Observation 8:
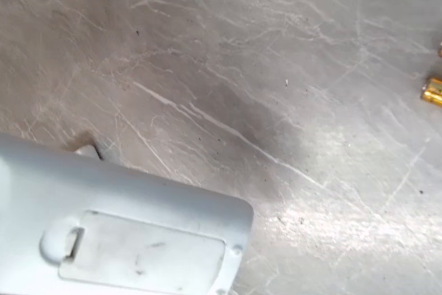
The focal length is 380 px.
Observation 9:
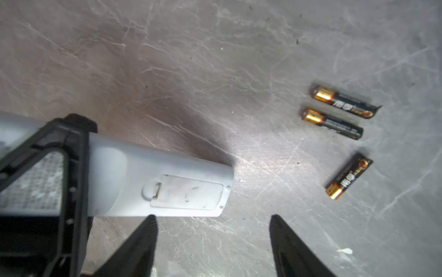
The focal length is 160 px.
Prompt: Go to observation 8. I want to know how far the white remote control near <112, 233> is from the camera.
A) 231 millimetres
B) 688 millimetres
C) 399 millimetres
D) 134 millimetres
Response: D) 134 millimetres

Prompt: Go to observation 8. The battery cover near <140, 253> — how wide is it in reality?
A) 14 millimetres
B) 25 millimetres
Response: B) 25 millimetres

